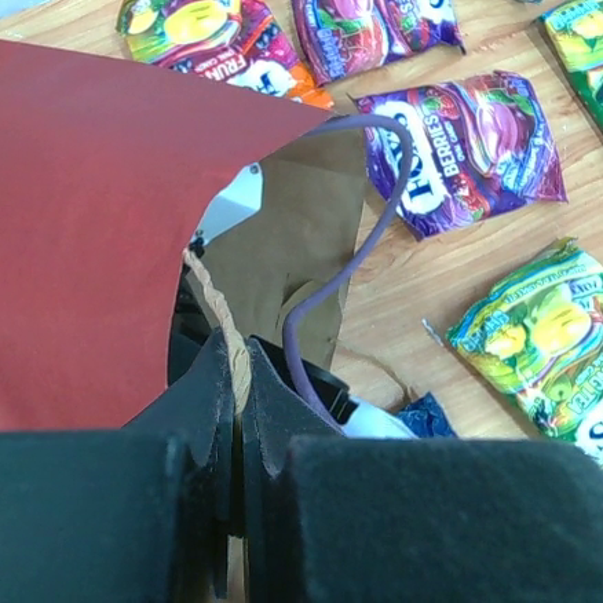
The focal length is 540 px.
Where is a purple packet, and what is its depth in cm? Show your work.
Position in the image: (486, 156)
Edges: (444, 83), (480, 218)
Size in the image = √((480 - 444)² + (218 - 83)²) = 140 px
True size ≈ 11.9 cm
Distance = focal length · true size / size in the image = 540 · 11.9 / 140 = 45.9 cm
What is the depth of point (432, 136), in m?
0.433
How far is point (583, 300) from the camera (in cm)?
40.9
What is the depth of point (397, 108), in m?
0.444
